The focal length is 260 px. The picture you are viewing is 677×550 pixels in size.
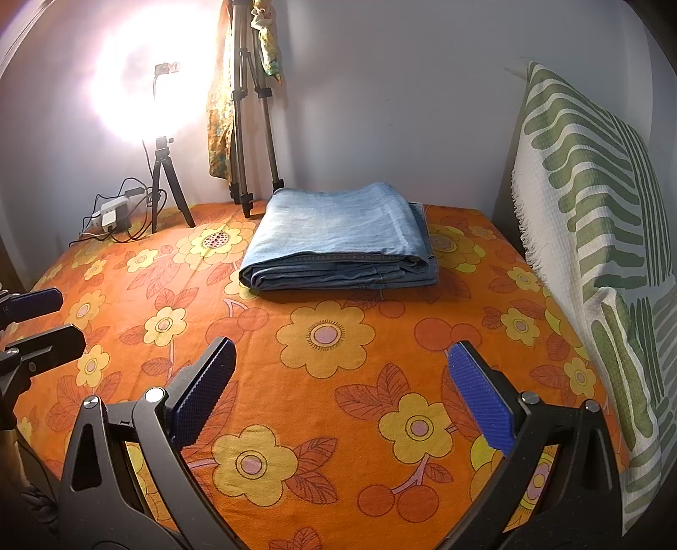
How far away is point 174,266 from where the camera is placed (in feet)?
1.235

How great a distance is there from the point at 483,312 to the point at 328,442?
255mm

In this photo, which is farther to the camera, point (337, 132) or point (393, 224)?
point (337, 132)

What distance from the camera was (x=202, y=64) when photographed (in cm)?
36.5

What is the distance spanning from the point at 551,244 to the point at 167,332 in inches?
24.78

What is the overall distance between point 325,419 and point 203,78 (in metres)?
0.622

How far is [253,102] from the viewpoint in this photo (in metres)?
0.445

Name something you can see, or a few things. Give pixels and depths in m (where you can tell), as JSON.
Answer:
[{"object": "green-striped white pillow", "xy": [601, 220]}, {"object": "bedspread", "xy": [339, 423], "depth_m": 0.201}]

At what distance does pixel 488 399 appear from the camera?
0.224 feet

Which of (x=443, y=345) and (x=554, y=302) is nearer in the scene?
(x=443, y=345)

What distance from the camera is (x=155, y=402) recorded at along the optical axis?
56 mm

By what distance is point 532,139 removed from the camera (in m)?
0.380

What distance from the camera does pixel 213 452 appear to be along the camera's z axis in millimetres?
165

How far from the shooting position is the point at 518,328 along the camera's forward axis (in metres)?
0.287

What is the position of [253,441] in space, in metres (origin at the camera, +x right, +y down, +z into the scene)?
(-0.075, 0.151, 0.180)

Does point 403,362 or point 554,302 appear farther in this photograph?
point 554,302

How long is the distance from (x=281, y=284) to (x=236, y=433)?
0.189 metres

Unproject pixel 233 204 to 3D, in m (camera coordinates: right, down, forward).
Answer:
(-0.252, -0.149, 0.574)
